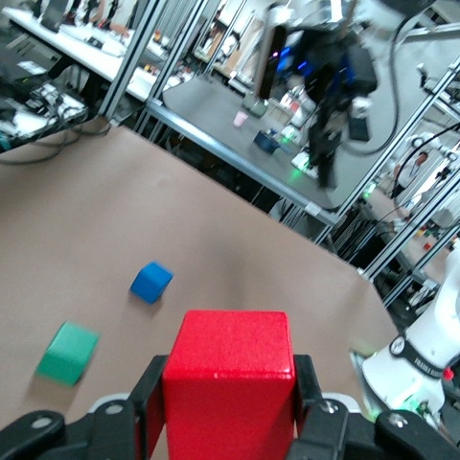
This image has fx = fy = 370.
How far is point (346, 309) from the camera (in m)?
1.160
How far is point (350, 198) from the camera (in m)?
2.286
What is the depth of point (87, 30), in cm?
214.2
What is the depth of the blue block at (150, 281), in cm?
66.0
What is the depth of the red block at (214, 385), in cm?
13.1
